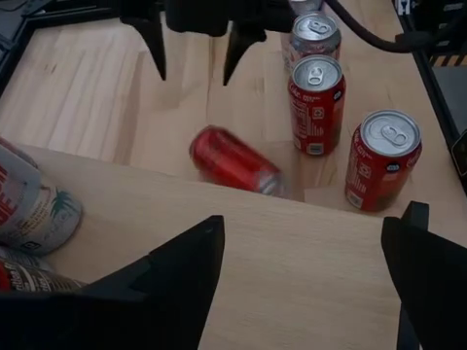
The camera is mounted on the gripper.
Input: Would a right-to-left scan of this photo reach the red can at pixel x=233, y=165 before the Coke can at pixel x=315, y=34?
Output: No.
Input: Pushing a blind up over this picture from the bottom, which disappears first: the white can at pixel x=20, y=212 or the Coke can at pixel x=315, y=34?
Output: The white can.
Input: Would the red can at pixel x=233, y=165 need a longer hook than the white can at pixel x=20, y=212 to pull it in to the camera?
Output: Yes.
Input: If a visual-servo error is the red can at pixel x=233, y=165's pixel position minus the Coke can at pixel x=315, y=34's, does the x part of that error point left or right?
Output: Left.
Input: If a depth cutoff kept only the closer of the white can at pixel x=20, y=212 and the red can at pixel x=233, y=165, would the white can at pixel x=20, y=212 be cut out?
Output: No.
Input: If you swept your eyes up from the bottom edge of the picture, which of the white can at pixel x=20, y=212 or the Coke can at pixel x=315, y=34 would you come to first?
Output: The white can.
